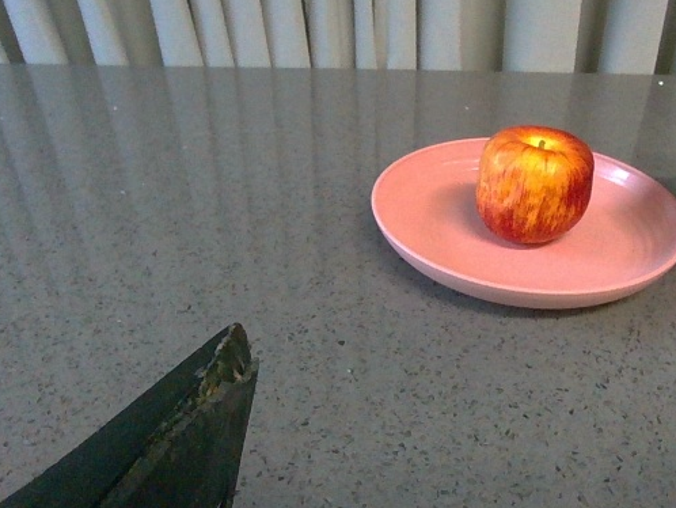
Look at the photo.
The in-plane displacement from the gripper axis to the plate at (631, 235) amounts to 12.6 centimetres right and 11.1 centimetres down.
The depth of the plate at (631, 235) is 34.1 centimetres.
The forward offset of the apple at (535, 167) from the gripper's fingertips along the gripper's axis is 19.4 centimetres.
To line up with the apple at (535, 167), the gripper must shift right.
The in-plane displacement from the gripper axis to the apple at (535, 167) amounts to 5.5 centimetres right and 5.6 centimetres down.
